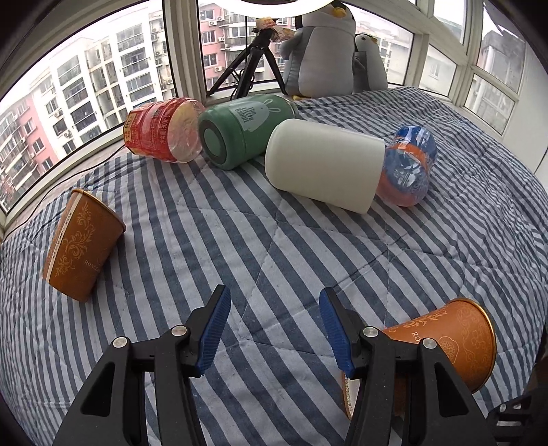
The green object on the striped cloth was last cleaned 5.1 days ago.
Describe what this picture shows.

Black gripper fingers reach over a striped blue-grey cloth scattered with rounded objects in red, green, white, blue, brown and orange, with a tripod, plush penguins and windows behind.

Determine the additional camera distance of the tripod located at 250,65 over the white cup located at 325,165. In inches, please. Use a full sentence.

The tripod located at 250,65 sits deeper in the scene than the white cup located at 325,165, by 5.1 in.

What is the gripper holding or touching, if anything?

It doesn't appear to be holding anything, though one of its black fingers overlaps the orange-brown object at the lower right in the view.

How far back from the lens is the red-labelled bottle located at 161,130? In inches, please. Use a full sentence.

The red-labelled bottle located at 161,130 appears at a camera distance of 7.3 in.

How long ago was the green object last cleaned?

It was last cleaned 5.1 days ago.

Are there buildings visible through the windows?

Yes, there are.

